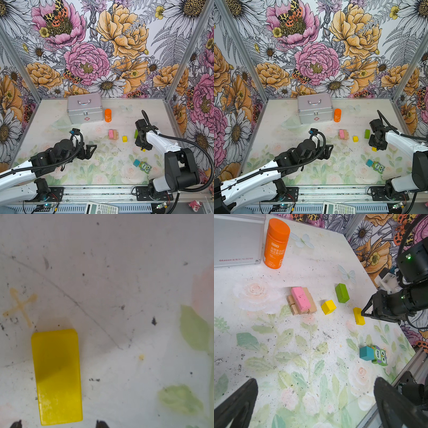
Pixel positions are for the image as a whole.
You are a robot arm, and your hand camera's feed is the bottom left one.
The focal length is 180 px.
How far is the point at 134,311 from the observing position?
0.138 m

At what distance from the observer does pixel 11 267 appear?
0.345 feet

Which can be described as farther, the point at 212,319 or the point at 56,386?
the point at 212,319

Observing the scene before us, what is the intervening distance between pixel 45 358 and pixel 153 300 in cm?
8.5

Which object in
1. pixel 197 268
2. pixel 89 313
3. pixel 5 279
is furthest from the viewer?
pixel 197 268

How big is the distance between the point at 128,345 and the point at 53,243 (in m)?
0.086

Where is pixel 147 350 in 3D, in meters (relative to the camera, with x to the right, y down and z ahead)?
(0.028, 0.022, 0.146)

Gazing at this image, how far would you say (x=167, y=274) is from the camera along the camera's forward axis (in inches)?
5.55

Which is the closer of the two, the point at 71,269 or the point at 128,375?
the point at 71,269

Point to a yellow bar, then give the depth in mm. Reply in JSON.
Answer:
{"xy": [57, 377], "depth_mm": 110}

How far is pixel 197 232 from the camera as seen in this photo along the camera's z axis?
0.143 metres

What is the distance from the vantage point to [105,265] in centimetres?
12.6

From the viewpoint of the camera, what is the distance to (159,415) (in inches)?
6.27

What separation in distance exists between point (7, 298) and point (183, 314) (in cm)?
12.7

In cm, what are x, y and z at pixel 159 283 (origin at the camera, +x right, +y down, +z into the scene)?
(3.4, -2.4, 14.0)

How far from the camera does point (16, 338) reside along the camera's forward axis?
11.2 centimetres

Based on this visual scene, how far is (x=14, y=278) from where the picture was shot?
0.350 feet

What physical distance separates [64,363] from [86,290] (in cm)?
4.9
